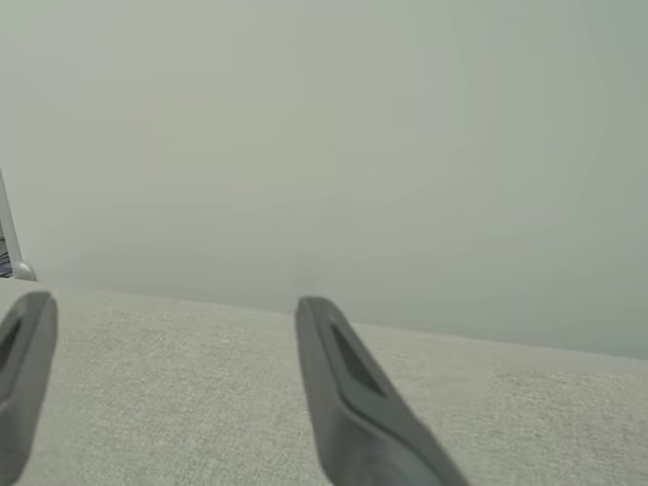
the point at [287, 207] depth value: 69 cm
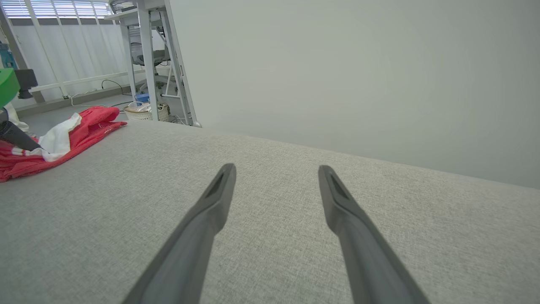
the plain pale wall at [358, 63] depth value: 43 cm
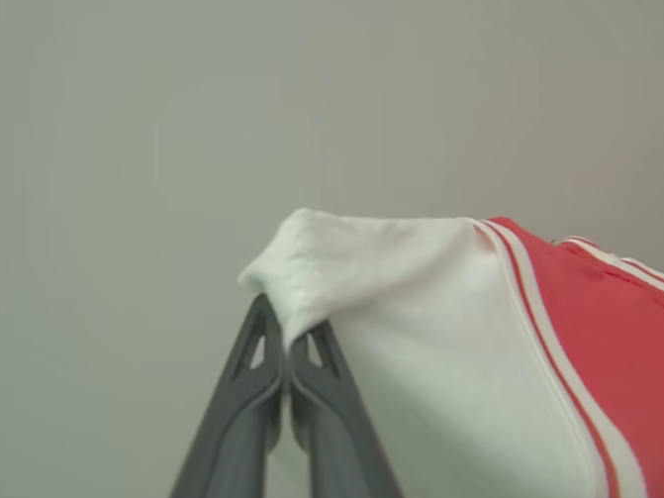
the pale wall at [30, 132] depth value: 26 cm
